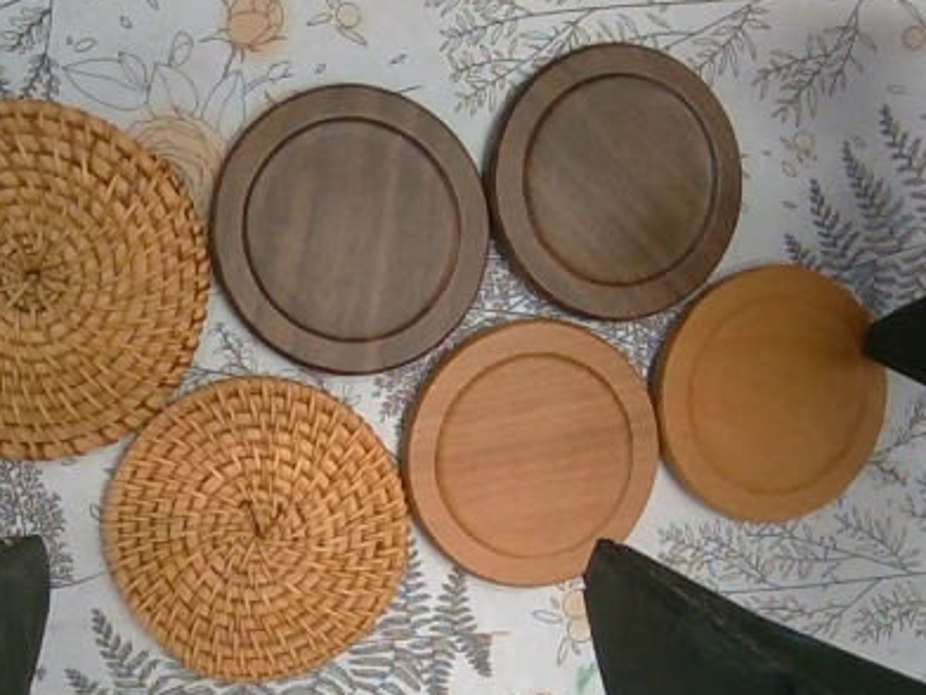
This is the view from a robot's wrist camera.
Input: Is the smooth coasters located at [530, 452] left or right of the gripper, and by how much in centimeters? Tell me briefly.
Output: From here, 6.9 centimeters right.
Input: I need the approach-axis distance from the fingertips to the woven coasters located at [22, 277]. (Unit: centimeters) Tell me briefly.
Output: 13.5 centimeters ahead.
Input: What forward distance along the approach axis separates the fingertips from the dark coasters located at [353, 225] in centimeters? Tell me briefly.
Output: Close to 15.9 centimeters.
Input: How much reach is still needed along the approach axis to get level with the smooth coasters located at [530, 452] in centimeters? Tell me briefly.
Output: About 11.7 centimeters along the axis.
